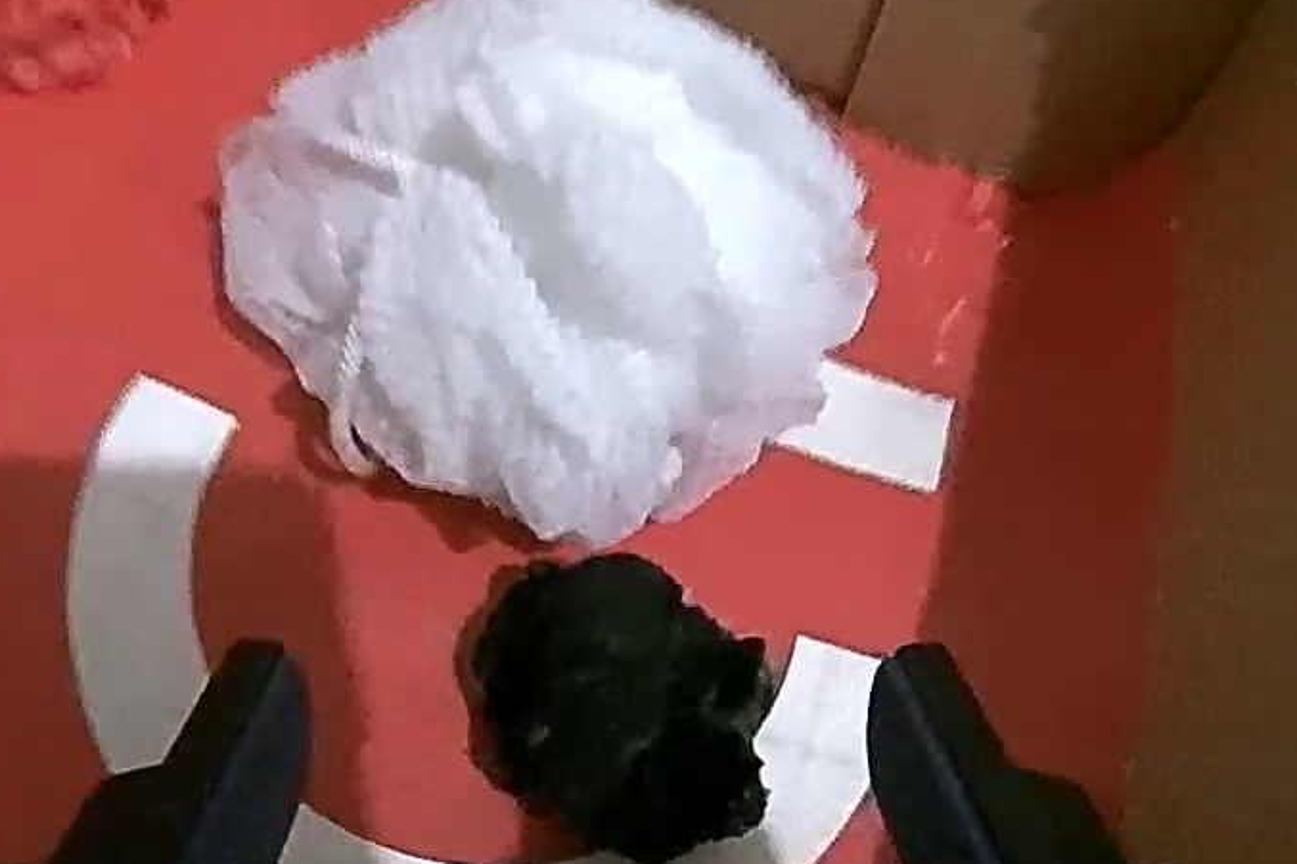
Looking at the picture, what's the actual width of the white puff?
1: 17.2 cm 2: 8.0 cm
-> 2: 8.0 cm
the depth at the white puff?
1: 15.2 cm 2: 21.6 cm
-> 1: 15.2 cm
